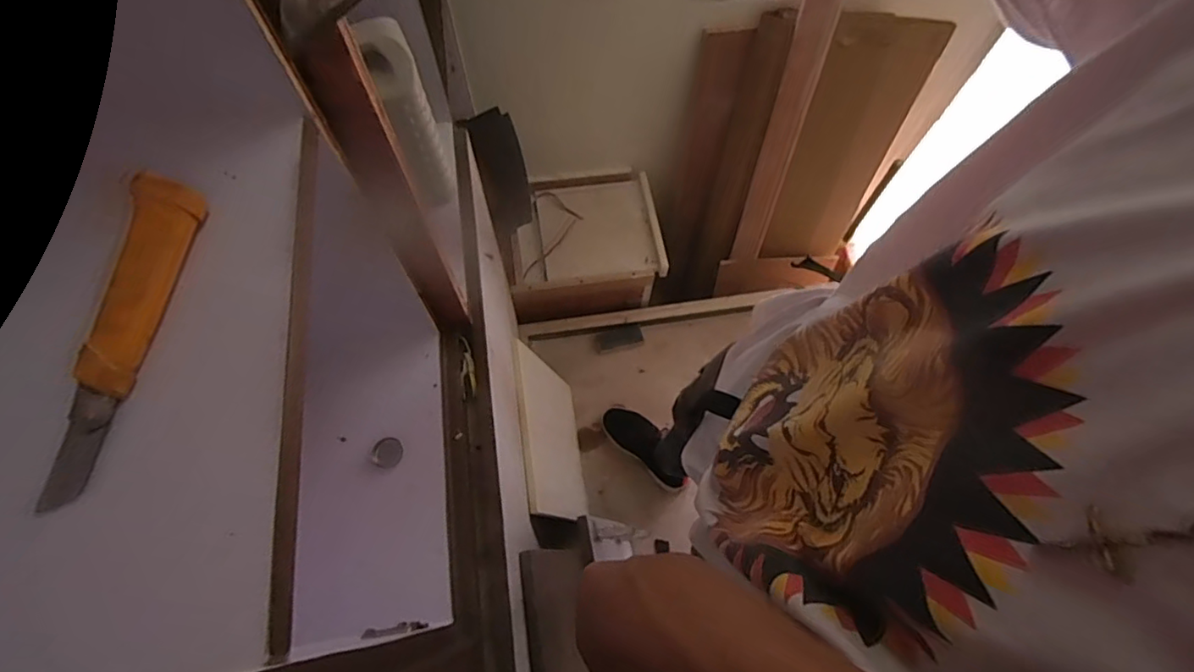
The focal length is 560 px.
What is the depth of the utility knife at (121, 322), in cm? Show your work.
Opposite edges: (160, 175), (56, 510)
Actual size across the view ~ 18.6 cm
Size in the image = sqrt((160 - 56)**2 + (510 - 175)**2) = 351 px
Depth = focal length * actual size / size in the image = 560 * 18.6 / 351 = 29.7 cm
